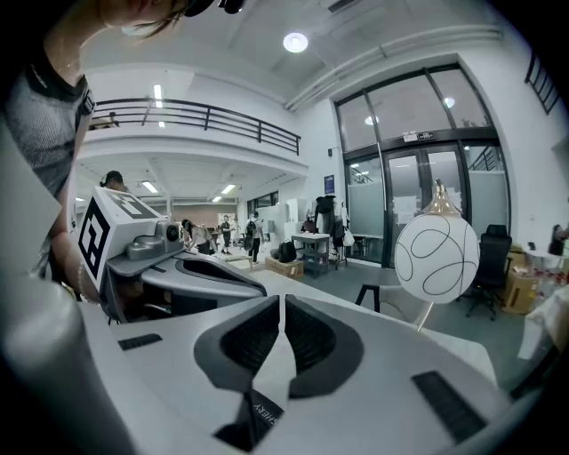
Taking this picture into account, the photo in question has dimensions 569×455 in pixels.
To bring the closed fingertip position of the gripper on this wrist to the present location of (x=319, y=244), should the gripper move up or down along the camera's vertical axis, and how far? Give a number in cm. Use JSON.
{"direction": "down", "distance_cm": 20.7}

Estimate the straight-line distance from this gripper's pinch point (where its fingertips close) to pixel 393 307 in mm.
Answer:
1082

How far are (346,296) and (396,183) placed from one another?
92.88 inches

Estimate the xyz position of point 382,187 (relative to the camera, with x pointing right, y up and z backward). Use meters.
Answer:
(2.066, 0.925, -2.358)

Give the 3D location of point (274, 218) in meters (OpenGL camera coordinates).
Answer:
(-0.287, 0.403, -4.094)

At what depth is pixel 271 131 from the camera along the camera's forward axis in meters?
2.97

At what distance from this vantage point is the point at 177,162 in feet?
7.43

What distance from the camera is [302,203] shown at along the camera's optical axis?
348.6 centimetres

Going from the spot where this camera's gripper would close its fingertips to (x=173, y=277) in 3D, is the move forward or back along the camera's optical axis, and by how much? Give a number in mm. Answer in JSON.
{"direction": "back", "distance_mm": 25}

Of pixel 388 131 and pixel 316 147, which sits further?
pixel 316 147

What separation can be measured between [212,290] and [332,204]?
9.524 ft

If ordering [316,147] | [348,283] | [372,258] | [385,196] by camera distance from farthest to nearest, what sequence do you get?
[316,147], [372,258], [385,196], [348,283]

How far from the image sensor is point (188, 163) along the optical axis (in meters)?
2.44

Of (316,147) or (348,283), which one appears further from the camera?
(316,147)

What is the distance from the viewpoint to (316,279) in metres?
2.26

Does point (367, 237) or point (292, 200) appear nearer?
point (367, 237)

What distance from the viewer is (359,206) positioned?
2.80m

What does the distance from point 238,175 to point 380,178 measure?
3.55 meters

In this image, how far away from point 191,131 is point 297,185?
9.494 ft

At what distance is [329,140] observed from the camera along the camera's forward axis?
282.4 centimetres

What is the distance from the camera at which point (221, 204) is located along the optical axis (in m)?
4.64

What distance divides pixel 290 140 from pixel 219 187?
2651 mm

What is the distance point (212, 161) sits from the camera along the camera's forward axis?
2.44 m

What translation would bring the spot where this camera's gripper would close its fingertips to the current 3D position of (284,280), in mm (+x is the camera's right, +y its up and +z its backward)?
(15, -235, -656)

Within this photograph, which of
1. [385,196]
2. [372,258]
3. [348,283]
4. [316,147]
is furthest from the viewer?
[316,147]

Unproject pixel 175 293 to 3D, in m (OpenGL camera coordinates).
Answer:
(-0.076, -0.044, -0.075)

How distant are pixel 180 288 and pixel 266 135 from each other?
12.260 ft
